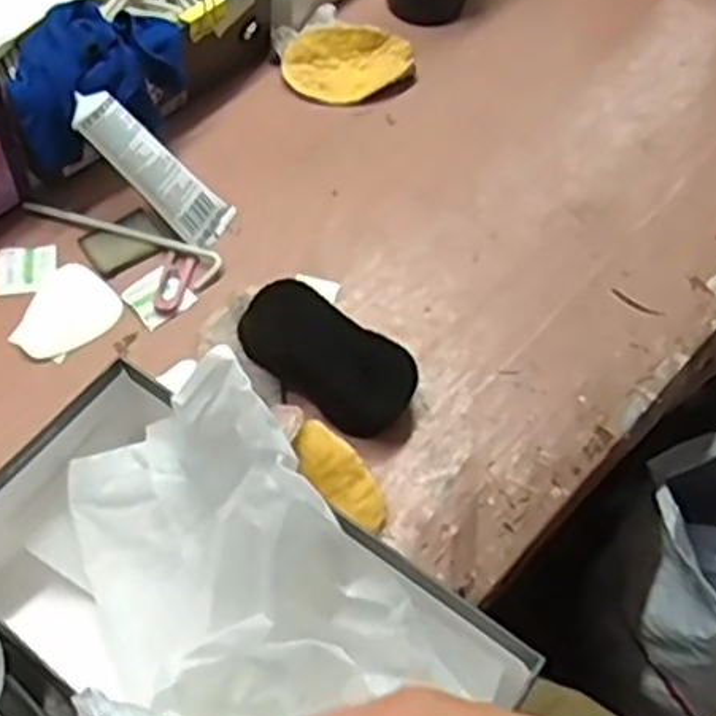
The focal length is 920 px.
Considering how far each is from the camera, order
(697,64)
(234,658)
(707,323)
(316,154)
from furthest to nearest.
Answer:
(697,64)
(316,154)
(707,323)
(234,658)

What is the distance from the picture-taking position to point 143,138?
26.64 inches

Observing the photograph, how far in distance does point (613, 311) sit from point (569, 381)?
0.07m

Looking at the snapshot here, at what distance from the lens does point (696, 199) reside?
769 mm

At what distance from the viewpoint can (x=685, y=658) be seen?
0.70m

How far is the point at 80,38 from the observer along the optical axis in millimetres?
663

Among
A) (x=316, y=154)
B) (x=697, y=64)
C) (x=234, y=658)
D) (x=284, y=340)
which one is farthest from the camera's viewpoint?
(x=697, y=64)

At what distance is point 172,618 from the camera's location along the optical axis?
533 millimetres

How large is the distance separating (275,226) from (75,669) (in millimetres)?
362

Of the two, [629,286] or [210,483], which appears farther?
[629,286]

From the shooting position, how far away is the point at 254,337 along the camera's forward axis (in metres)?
0.62

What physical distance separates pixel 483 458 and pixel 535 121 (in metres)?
0.34

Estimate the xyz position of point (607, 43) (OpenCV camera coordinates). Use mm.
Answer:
(234, -295, 864)

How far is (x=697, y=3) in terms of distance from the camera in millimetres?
895

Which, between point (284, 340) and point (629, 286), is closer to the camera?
point (284, 340)

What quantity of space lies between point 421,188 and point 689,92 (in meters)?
0.27

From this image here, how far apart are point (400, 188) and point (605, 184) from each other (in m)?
0.17

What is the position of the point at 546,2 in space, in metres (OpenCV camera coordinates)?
(0.183, -0.346, 0.887)

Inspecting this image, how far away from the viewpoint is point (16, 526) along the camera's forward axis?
54.0 cm

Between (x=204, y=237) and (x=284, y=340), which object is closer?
(x=284, y=340)

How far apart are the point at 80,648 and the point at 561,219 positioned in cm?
48.6

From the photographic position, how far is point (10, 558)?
1.751ft

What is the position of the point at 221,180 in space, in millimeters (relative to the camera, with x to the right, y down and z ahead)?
(-113, -148, 748)
